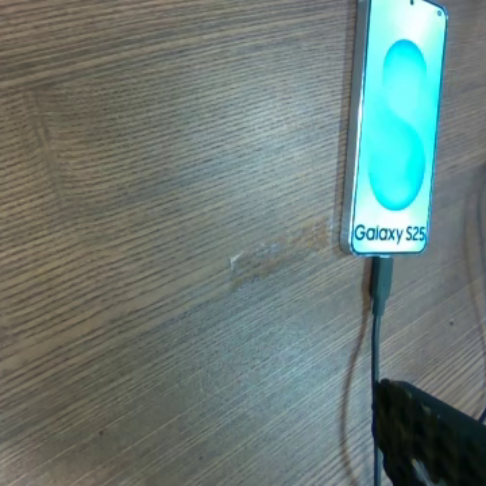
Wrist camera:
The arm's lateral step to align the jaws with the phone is 5 in to the right.
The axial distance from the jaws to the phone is 7 in.
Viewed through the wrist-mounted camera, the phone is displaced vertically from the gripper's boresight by 3 in up.
